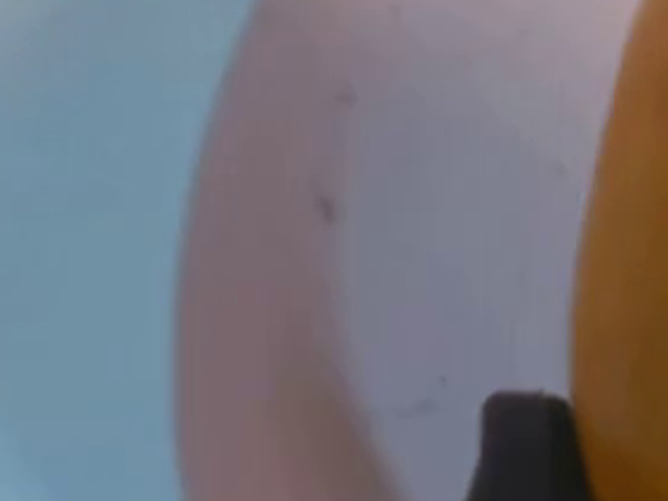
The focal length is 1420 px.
[request] Estimate how far from the lens the spot at pixel 349,328 is. Measure in cm.
[reply] 16.3 cm
[request] Quick one: depth of the pink plate at pixel 426,170 in cm?
[reply] 15.6 cm
[request] How far from the camera would you say the spot at pixel 556,278 is in cm?
[reply] 15.7 cm
[request] What distance separates the pink plate at pixel 426,170 from the spot at pixel 492,196 in cm?
[reply] 0.8 cm
